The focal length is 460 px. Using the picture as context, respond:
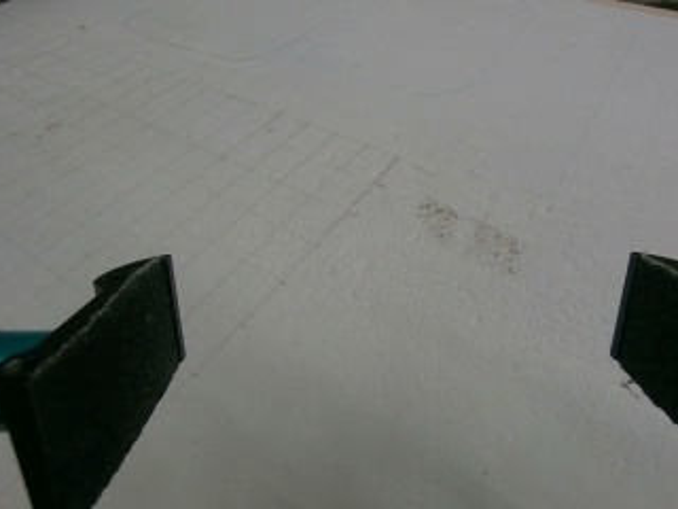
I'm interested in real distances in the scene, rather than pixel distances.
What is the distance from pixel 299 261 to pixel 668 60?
0.928 feet

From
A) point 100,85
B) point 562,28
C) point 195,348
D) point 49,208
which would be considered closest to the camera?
point 195,348

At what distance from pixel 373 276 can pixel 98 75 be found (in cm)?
24.7

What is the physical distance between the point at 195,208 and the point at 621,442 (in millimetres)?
187

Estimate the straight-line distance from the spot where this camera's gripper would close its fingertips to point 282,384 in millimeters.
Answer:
64

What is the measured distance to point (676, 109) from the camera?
256mm

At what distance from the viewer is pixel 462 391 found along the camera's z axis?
0.494 ft

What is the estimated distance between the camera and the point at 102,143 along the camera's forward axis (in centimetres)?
25.2

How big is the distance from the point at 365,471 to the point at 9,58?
370mm

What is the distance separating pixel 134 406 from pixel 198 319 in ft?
0.323

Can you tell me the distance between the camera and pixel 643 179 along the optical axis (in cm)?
21.7

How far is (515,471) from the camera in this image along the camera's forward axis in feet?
0.437

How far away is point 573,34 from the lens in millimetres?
321

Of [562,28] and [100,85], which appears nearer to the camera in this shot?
[100,85]

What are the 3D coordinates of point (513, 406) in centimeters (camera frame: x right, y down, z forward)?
(5.6, 4.9, 14.7)

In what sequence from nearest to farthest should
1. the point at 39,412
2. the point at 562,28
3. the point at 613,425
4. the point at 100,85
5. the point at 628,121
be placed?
the point at 39,412
the point at 613,425
the point at 628,121
the point at 100,85
the point at 562,28

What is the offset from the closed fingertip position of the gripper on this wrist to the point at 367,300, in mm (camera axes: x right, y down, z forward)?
(0, 11, 64)

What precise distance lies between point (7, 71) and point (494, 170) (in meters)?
0.327

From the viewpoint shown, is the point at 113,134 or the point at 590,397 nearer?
the point at 590,397

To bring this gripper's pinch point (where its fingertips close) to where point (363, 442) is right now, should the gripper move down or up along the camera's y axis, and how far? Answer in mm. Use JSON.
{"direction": "down", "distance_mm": 51}

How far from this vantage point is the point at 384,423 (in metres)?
0.145

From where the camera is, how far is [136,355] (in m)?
0.078

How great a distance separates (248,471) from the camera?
13.7 centimetres

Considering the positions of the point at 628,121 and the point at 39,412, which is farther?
the point at 628,121

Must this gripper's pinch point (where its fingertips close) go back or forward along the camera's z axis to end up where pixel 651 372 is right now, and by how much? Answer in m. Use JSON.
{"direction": "back", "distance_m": 0.029}

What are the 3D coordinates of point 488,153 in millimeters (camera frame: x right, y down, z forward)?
(77, -52, 234)

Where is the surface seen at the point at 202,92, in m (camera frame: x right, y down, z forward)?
(-0.084, -0.100, 0.285)
